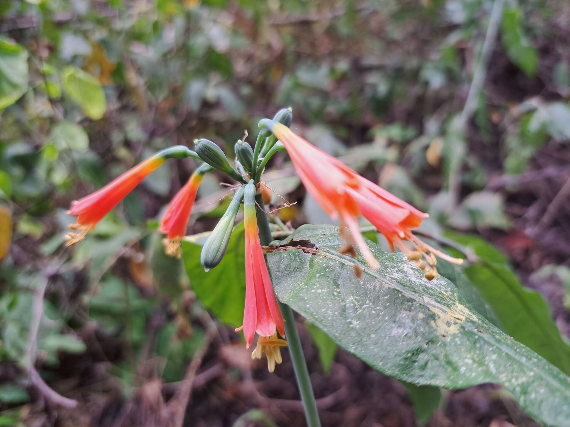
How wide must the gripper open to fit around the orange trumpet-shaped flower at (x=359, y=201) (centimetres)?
Best guess: 1.3cm.
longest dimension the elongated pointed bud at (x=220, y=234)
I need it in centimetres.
2.2cm, roughly.
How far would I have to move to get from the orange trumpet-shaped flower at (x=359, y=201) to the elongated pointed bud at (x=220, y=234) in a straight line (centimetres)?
Estimated: 3.5cm.
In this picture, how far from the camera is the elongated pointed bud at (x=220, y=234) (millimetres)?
103mm.
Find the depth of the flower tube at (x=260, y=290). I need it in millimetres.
Looks like 103mm.
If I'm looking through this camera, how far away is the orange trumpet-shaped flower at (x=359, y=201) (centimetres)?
Estimated at 9.4cm.
